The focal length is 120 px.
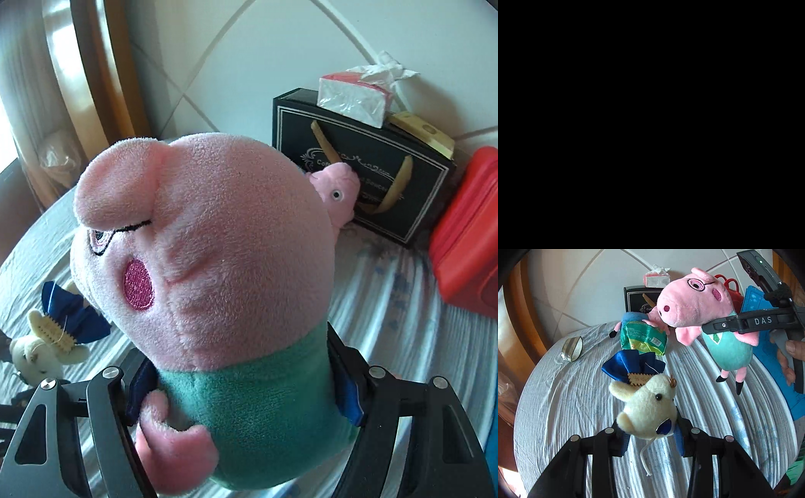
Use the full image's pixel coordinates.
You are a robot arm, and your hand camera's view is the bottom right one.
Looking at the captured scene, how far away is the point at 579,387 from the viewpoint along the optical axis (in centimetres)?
29.3

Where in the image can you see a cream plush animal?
(649, 402)

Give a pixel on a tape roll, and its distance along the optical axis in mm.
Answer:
(573, 348), 324 mm

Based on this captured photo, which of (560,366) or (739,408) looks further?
(560,366)

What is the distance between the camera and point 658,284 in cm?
31.0

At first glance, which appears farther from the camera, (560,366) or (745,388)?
(560,366)

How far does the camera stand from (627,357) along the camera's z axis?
0.390 feet

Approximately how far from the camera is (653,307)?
0.40m

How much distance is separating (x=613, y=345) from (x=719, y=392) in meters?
0.38

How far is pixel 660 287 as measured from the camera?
0.32 m

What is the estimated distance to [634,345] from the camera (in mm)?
332

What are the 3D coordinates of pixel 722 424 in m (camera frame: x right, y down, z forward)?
(0.170, 0.110, 0.229)

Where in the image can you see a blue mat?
(766, 356)

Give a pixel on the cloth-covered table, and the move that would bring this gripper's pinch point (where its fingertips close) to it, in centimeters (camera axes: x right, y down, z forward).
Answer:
(565, 402), offset (-24.0, 3.1, 13.0)

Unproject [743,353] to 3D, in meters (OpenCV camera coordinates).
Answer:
(0.138, -0.038, 0.134)

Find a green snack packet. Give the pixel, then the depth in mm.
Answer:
[643,338], 340 mm

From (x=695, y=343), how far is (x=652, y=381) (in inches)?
15.16

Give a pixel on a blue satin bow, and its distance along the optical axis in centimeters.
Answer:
(630,363), 11.8 centimeters

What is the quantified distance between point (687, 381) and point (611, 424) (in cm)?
21.9

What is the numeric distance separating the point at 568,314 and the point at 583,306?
10.3 cm

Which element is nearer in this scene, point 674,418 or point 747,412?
point 674,418

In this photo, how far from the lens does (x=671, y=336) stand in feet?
1.43

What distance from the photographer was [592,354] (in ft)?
1.23
